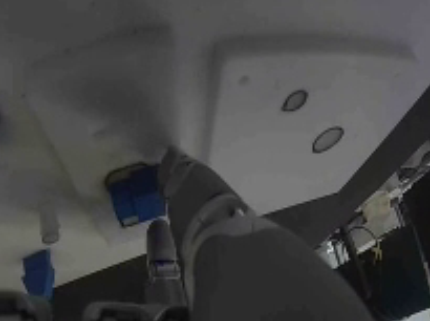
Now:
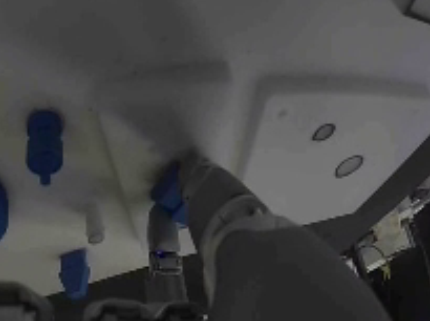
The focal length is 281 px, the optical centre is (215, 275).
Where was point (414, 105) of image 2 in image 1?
[396, 68]
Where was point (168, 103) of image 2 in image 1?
[108, 80]
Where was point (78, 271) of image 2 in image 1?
[42, 274]
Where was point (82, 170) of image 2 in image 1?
[28, 166]
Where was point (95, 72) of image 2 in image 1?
[23, 54]
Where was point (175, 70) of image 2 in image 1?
[112, 41]
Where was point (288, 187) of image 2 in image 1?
[261, 167]
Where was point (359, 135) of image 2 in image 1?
[336, 103]
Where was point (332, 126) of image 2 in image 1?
[304, 94]
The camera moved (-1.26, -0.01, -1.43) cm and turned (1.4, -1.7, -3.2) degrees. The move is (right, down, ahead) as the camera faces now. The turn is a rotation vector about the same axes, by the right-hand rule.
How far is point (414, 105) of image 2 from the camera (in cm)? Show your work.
Same point in image 1: (396, 68)
Lens distortion: too large to triangulate
Depth by eye ≈ 12.7 cm
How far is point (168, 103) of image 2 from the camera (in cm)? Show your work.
Same point in image 1: (108, 80)
Lens distortion: too large to triangulate
Depth by eye ≈ 9.6 cm
